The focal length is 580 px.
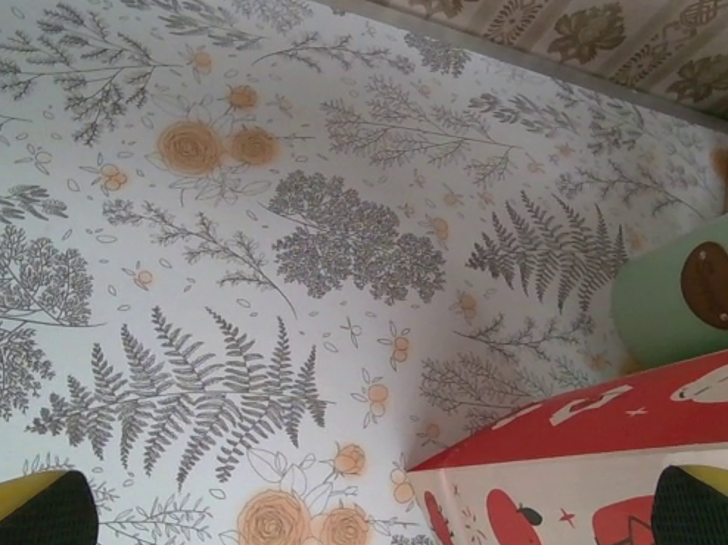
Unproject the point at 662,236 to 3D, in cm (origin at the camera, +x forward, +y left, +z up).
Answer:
(49.5, -25.8, 3.1)

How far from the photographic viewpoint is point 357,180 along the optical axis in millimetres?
409

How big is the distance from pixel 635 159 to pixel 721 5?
14.0cm

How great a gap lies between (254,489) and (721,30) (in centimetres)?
53.9

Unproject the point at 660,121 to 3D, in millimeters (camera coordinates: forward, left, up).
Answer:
(549, -284, 144)

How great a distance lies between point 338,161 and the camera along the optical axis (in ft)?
1.342

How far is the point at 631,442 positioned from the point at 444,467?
13.2 cm

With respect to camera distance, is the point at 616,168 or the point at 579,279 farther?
the point at 616,168

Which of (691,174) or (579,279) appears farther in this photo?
(691,174)

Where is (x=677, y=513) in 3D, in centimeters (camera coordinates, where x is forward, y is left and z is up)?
(8.8, -4.9, -3.7)

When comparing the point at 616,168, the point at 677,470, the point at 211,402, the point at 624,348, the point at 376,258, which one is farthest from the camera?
the point at 616,168

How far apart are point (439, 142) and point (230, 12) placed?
7.16 inches

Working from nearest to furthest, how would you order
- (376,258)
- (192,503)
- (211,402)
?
(192,503) → (211,402) → (376,258)

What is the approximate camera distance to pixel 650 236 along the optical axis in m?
0.490

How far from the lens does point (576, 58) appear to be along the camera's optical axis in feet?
1.794

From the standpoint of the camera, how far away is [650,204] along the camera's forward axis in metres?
0.504

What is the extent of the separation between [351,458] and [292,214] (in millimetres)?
161

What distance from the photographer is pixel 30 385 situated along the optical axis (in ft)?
0.972

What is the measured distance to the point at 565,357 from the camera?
0.417 metres

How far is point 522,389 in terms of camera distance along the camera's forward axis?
1.298ft

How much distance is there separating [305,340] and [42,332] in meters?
0.147

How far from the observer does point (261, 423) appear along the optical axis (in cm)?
32.9

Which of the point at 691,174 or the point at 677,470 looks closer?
the point at 677,470
